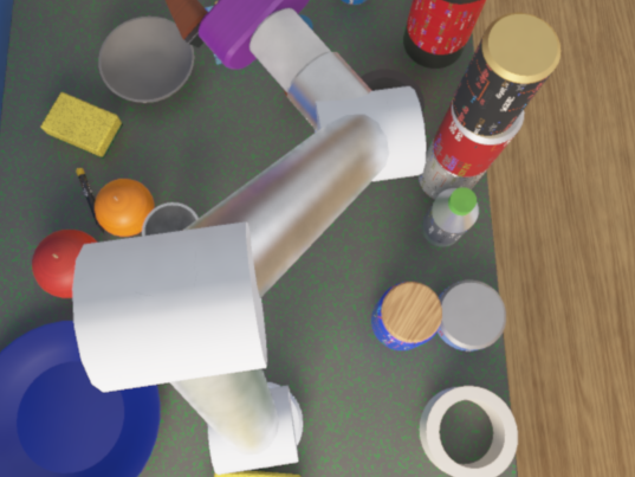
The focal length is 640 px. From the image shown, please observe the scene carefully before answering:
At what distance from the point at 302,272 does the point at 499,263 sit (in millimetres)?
1004

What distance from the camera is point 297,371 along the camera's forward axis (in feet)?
2.636

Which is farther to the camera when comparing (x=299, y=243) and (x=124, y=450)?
(x=124, y=450)

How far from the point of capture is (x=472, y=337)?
0.781 meters

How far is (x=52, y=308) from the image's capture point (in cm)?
81.7

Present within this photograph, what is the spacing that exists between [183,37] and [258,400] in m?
0.315

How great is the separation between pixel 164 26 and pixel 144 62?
0.057 m

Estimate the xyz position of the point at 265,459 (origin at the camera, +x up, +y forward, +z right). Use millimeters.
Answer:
(-210, 616, -50)

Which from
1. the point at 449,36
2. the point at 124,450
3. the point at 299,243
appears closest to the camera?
the point at 299,243

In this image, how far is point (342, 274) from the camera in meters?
0.833

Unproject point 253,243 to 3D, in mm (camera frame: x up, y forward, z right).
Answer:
(-2, 337, -34)

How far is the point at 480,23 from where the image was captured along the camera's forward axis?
6.134 feet

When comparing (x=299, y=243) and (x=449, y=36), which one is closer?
(x=299, y=243)

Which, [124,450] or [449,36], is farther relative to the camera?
[449,36]

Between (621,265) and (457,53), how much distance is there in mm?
1078

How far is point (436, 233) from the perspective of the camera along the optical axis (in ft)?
2.618

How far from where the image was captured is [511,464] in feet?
2.565

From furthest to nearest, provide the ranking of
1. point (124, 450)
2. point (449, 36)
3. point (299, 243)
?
1. point (449, 36)
2. point (124, 450)
3. point (299, 243)

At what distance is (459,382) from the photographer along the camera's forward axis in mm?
803

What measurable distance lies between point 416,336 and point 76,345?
1.368 feet

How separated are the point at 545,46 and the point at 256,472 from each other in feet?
1.805

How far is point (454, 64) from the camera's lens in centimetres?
90.6

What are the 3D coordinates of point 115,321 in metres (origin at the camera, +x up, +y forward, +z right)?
(-0.036, 0.283, -0.089)
